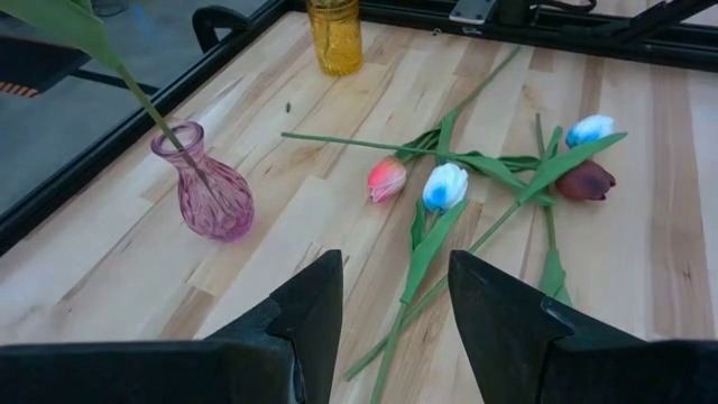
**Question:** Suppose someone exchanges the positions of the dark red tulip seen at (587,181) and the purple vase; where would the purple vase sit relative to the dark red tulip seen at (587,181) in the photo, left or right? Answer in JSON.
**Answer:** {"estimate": "right"}

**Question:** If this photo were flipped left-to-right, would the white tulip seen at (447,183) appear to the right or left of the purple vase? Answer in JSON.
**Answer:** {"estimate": "left"}

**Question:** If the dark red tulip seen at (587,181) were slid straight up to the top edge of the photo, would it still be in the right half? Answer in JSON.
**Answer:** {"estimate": "yes"}

